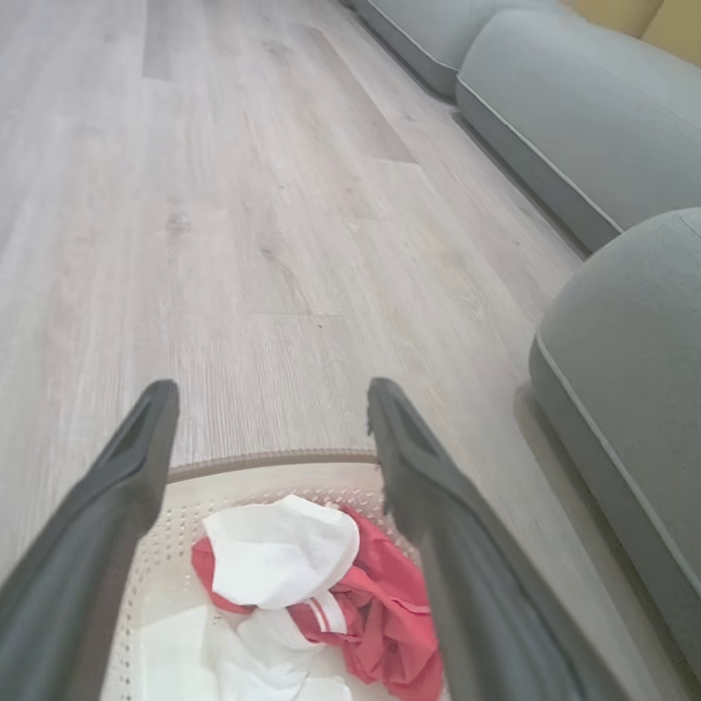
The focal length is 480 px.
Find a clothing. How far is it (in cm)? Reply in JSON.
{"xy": [310, 593], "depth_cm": 40.5}
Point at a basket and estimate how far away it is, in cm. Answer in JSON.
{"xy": [260, 464], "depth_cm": 41.5}
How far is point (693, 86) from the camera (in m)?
1.010
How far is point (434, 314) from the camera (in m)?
0.855
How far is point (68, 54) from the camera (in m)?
1.367
